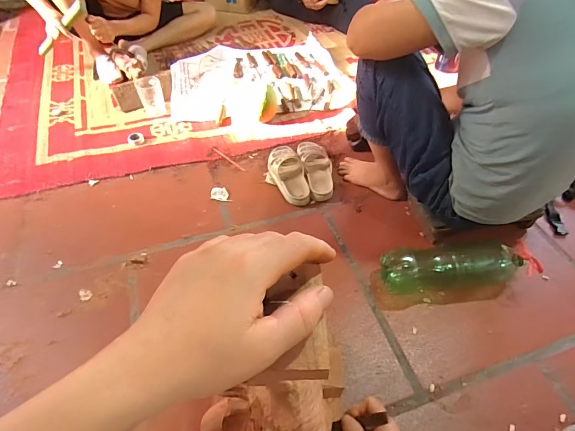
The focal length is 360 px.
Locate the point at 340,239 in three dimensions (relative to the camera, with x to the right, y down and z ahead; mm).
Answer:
(139, 64, 936)

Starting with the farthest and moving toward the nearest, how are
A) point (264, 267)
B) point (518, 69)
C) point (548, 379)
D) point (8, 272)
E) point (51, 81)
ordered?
point (51, 81), point (8, 272), point (548, 379), point (518, 69), point (264, 267)

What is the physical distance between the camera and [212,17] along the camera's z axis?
1.686 m

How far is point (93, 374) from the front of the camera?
7.13 inches

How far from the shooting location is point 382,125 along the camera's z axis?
78.2cm

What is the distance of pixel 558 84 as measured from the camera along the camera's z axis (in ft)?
1.923

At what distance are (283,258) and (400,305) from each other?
26.76 inches

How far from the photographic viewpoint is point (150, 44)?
1.555 m

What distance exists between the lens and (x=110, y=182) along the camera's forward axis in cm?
106.2

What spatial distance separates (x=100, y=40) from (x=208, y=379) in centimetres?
153.8

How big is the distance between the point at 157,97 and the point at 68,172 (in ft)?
1.255

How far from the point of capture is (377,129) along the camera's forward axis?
0.804 meters

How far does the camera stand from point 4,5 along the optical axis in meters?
1.976

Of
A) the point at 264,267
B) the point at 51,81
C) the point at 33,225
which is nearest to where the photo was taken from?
the point at 264,267

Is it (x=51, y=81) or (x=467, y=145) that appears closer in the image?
(x=467, y=145)

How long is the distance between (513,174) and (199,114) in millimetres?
984

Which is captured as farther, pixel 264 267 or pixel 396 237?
pixel 396 237

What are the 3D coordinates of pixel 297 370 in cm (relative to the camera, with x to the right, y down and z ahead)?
(0.6, 9.2, 21.2)

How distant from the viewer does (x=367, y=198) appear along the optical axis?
1022 mm

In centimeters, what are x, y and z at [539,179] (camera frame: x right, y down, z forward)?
(48.6, -7.0, 68.6)

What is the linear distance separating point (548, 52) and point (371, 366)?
0.634 m

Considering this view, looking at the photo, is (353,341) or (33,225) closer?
(353,341)

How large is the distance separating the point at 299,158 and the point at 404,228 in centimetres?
35.9
